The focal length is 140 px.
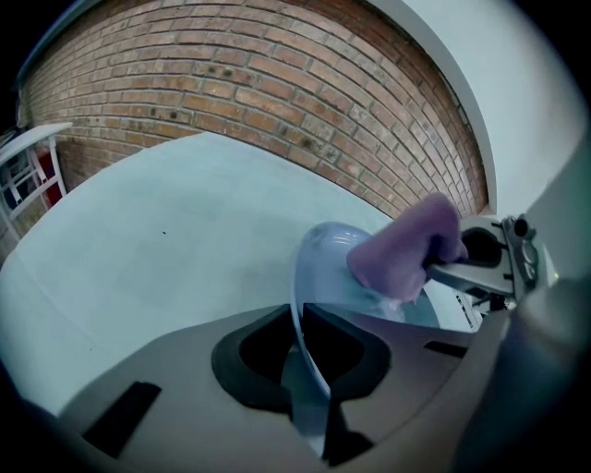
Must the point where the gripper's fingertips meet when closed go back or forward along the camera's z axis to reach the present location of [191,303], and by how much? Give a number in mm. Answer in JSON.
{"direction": "back", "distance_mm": 24}

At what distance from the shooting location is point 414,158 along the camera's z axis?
17.71 inches

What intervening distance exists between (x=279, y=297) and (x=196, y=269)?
0.080m

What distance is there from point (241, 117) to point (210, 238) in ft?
1.485

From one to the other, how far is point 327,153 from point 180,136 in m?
0.544

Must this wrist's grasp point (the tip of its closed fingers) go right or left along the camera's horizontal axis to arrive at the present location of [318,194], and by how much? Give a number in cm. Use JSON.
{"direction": "right", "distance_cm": 5.2}

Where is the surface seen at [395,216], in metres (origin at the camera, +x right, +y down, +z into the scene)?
(0.545, -0.101, 0.661)

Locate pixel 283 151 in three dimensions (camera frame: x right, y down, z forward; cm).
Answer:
(-4.4, -29.2, 44.5)

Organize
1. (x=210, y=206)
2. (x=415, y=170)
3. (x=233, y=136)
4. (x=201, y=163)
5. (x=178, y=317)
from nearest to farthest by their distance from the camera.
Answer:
(x=178, y=317) → (x=210, y=206) → (x=201, y=163) → (x=233, y=136) → (x=415, y=170)

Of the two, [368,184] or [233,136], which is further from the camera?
[368,184]

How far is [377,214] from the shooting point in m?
0.533

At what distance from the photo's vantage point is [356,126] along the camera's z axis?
38.7 cm

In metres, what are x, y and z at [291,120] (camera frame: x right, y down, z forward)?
(-0.014, -0.371, 0.376)

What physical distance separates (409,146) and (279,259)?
2.222 ft

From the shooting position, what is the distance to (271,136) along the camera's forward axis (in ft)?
1.333

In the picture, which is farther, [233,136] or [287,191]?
[233,136]

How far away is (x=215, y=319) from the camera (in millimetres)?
88

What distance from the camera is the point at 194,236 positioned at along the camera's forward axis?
0.123 meters

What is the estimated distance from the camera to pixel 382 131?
0.393 m

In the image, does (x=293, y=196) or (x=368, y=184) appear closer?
(x=293, y=196)

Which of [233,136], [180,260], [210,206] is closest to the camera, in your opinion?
[180,260]

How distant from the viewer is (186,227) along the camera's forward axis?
0.124 metres

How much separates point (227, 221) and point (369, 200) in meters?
0.624

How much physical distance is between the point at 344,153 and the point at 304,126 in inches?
6.96

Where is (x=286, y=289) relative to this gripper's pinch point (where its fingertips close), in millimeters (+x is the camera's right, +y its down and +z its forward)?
(-17, 2, 26)

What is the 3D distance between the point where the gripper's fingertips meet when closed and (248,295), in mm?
49

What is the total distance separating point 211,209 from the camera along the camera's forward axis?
15.8 centimetres
